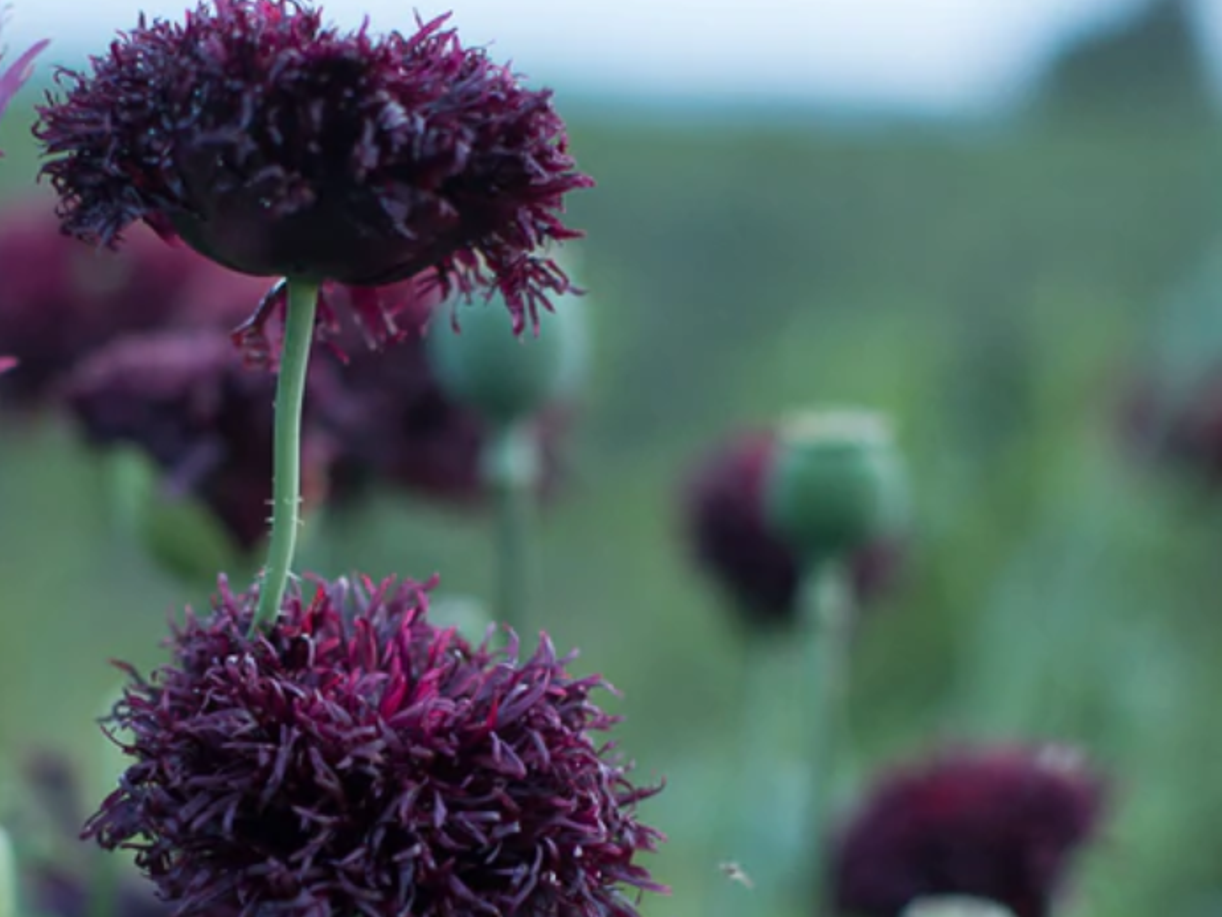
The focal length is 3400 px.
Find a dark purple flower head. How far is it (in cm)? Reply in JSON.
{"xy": [381, 799], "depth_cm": 50.2}
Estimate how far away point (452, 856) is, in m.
0.501
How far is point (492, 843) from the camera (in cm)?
50.4
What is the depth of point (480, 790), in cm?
50.6
